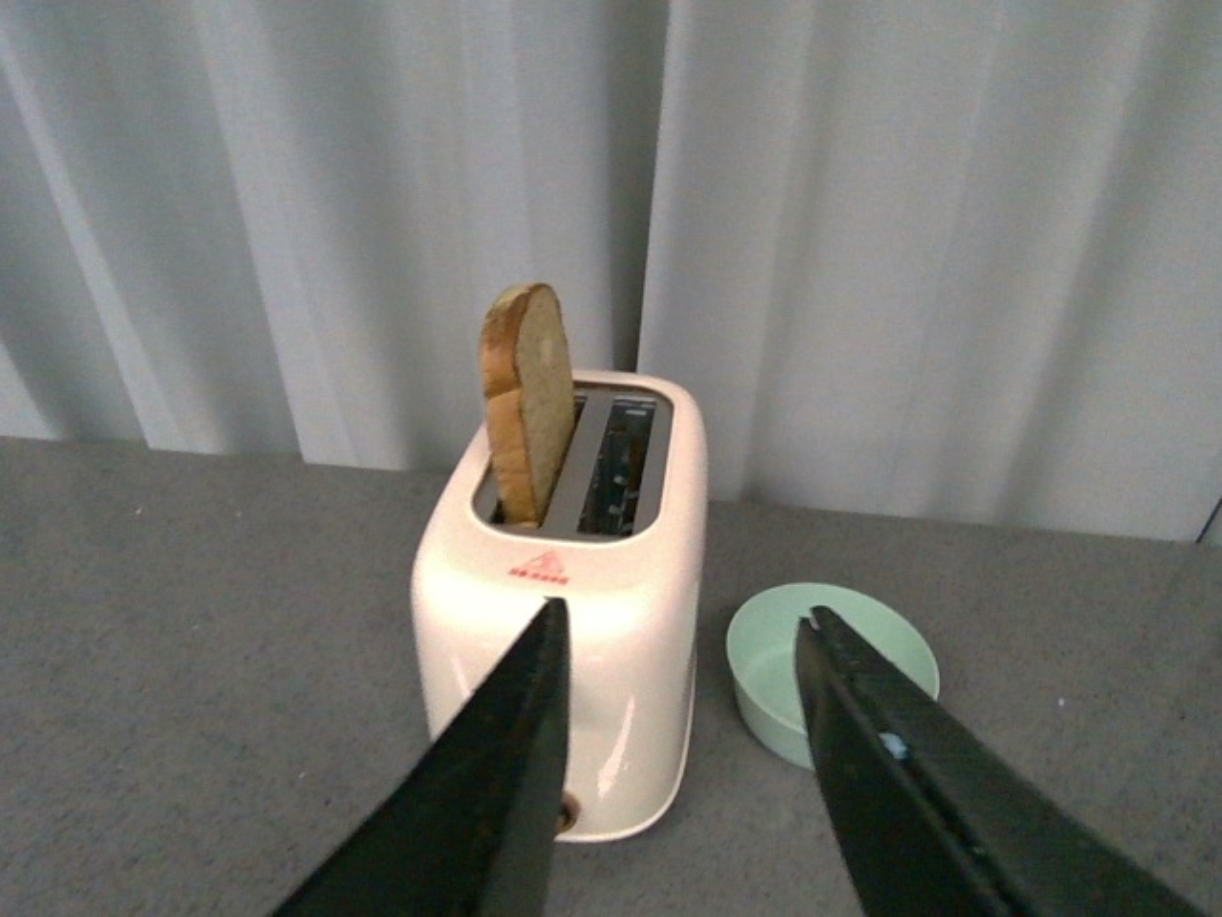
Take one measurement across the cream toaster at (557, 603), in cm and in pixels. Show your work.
Real size ≈ 12.1 cm
Edges: (412, 593), (696, 614)
Size in the image = √((696 − 412)² + (614 − 593)²) = 285 px
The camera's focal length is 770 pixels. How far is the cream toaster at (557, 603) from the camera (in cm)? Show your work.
Distance from the camera = focal length × real size ÷ size in the image = 770 × 12.1 ÷ 285 = 32.7 cm
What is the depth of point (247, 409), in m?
0.683
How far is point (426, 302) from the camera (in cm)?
60.7
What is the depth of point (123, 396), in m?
0.688
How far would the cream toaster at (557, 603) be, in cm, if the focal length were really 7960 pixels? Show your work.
Distance from the camera = focal length × real size ÷ size in the image = 7960 × 12.1 ÷ 285 = 338.0 cm
